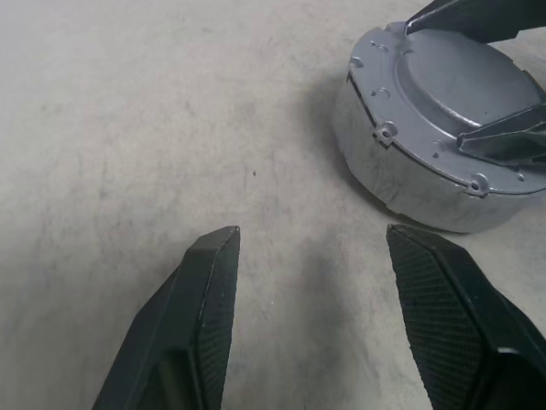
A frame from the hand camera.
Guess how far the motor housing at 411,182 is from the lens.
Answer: About 11.9 cm from the camera.
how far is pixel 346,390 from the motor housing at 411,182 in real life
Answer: Around 6.7 cm, point to point.
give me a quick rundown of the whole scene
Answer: A round metal part with upright fins on its top face sits at the upper right, partly cut off by the frame. Two ridged pieces come in from the bottom edge with a gap between them. The rest of the view is a bare, slightly scuffed surface.
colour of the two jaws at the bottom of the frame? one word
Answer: Black
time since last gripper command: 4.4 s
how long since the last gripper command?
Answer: The last gripper command was 4.4 s ago.
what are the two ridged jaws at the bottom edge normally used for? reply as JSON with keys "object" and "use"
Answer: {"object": "gripper jaws", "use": "grasping and holding objects"}
